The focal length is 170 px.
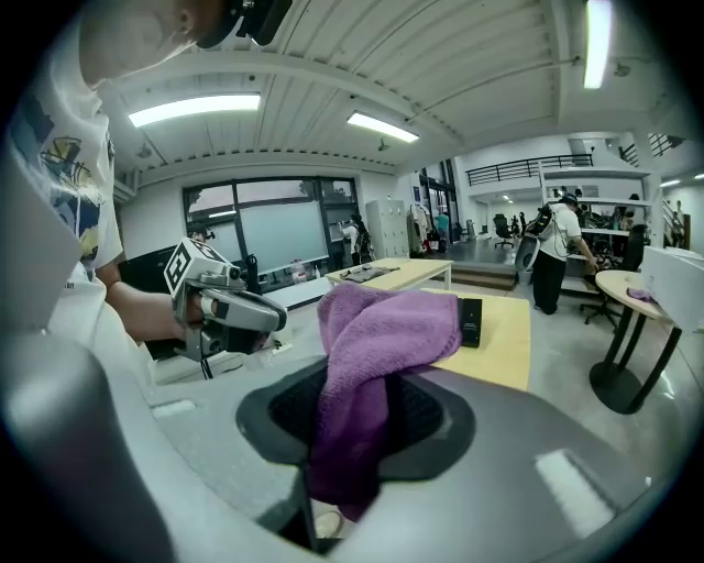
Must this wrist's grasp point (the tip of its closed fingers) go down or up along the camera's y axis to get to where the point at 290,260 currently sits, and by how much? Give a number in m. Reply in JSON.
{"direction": "up", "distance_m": 0.429}

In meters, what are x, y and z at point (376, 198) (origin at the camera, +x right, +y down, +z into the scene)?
(0.441, -1.932, 3.731)

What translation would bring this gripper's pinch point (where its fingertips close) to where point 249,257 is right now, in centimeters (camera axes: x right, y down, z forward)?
(-164.5, -38.0, 214.6)

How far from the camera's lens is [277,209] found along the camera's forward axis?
9.254 ft

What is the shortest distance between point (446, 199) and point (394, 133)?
16.935 ft

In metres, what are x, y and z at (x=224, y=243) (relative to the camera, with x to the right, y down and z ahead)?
(-2.285, -0.616, 2.382)

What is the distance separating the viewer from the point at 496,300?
658mm

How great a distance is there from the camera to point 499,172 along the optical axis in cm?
523.7

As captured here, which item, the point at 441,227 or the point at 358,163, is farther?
the point at 441,227

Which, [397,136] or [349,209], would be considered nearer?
[397,136]

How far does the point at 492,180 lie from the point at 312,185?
25.659 feet

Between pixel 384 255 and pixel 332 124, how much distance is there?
258.1cm

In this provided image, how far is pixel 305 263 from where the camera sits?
10.656ft

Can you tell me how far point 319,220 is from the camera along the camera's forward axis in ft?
10.881

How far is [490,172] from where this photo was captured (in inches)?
219.33

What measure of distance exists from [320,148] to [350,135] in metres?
0.613

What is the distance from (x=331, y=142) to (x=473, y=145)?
2630 millimetres

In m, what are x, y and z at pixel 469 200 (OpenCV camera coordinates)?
(5.194, -3.696, 6.551)

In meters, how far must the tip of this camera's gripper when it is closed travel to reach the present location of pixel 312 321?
2.505

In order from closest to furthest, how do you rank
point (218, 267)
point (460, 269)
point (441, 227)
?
1. point (218, 267)
2. point (460, 269)
3. point (441, 227)

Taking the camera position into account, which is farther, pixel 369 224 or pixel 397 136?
pixel 369 224

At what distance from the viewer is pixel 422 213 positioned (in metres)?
4.226

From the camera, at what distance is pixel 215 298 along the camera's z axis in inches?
6.05

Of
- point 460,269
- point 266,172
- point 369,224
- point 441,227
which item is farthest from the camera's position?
point 441,227

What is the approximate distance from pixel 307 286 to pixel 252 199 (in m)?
1.915

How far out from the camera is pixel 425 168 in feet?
16.438

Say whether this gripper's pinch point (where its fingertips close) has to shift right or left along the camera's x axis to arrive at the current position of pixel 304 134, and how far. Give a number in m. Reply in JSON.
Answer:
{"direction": "left", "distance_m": 0.813}
